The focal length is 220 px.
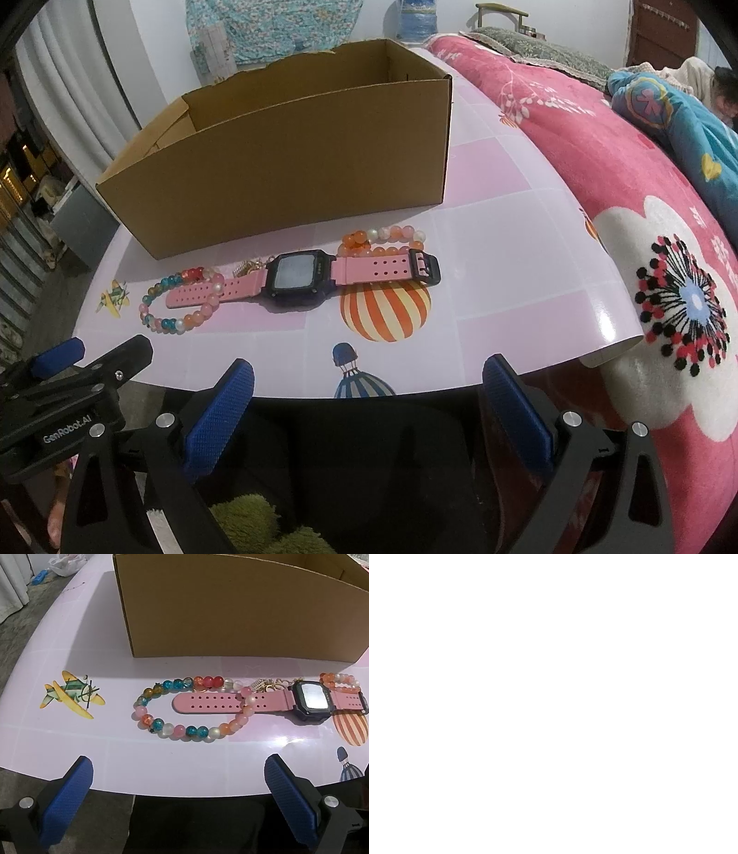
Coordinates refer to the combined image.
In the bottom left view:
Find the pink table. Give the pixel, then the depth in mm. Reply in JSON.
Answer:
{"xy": [73, 735], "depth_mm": 170}

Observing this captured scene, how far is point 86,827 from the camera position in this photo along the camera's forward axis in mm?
516

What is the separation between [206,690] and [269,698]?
6.0 centimetres

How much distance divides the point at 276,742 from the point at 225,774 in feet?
0.18

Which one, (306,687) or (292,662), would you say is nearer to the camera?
(306,687)

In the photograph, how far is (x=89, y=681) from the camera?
19.7 centimetres

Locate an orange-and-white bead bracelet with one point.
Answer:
(339, 680)

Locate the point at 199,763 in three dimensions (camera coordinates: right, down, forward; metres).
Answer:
(0.012, 0.047, 0.166)

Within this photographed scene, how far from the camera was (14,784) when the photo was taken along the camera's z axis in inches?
21.17

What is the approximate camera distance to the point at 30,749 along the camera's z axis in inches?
6.25

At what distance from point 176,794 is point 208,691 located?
9.5 cm

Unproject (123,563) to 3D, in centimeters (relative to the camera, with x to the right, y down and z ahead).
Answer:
(-4.2, -9.7, 12.2)

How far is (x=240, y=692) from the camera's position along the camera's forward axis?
19.2 centimetres

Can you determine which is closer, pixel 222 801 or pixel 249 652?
pixel 222 801

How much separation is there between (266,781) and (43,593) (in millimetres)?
1611

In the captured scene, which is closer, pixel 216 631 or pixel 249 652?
pixel 216 631

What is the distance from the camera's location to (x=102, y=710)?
183 mm

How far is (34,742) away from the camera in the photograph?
0.16 meters

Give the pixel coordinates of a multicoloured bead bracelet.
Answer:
[178,730]

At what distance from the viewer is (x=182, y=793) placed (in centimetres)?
15.4

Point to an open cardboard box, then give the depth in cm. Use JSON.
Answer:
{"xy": [248, 616], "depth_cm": 16.9}
